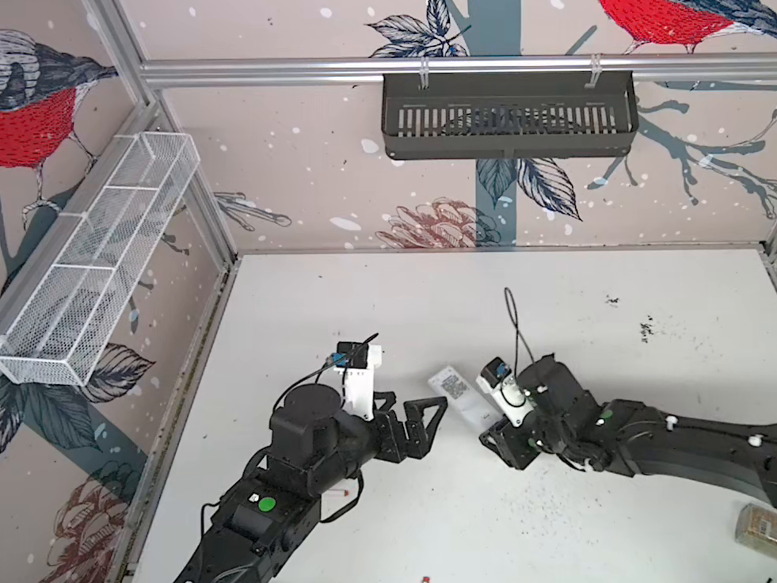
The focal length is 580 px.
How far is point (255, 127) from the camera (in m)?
1.075
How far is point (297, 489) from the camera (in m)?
0.591
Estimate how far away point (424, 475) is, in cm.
92.7
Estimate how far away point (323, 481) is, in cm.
61.8
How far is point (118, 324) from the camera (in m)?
0.740
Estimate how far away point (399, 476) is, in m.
0.928
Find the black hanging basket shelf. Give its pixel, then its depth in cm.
(425, 116), 97.7 cm
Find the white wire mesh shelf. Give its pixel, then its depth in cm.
(122, 209), 88.3 cm
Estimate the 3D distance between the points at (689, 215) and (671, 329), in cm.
28.6
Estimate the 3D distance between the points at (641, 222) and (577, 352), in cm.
36.4
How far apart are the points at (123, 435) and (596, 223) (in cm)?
97.5
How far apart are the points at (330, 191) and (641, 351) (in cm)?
69.9
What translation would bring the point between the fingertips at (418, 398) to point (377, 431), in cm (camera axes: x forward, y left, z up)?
-9.1, 4.0, -2.4
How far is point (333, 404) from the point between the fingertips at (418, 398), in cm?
19.4
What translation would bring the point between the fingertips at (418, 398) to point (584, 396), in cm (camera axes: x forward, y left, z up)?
-6.1, -21.0, 1.2
